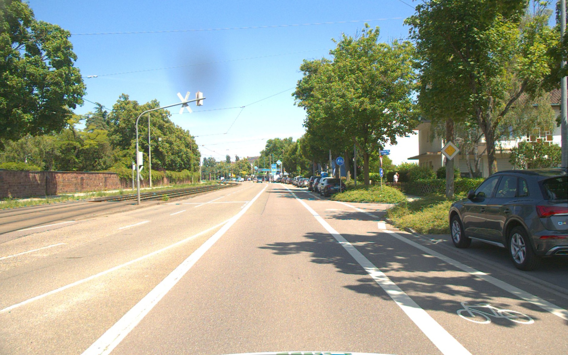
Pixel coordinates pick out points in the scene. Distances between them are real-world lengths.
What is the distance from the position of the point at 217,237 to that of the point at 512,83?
11.7m

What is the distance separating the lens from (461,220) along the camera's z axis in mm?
10905

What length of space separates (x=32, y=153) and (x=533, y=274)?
236ft

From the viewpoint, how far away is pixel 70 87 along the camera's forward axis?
121 ft

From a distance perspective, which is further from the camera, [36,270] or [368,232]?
[368,232]

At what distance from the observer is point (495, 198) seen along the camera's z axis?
9.28m

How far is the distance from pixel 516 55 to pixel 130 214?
17.3 meters

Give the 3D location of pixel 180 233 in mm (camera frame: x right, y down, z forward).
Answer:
(-3043, 1595, 13496)

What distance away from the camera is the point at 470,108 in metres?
17.5

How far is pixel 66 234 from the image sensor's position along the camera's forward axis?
46.2 feet

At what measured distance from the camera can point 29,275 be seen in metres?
7.91

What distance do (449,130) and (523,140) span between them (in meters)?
9.22

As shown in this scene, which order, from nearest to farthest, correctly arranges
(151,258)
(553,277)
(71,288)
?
(71,288)
(553,277)
(151,258)

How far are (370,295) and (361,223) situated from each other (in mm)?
10654

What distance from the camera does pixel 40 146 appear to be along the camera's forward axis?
68.8 metres

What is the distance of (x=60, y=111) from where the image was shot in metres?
35.8

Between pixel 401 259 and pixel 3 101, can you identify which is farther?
pixel 3 101

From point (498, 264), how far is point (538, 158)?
87.9ft

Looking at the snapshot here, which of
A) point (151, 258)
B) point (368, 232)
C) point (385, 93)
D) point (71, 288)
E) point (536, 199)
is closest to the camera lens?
point (71, 288)

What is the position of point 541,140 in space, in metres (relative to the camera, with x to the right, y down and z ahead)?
(17.75, -2.25, 33.57)

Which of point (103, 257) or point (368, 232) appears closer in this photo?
point (103, 257)

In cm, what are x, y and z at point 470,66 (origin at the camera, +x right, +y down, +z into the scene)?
(596, -338, 1563)

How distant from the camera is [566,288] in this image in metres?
6.77
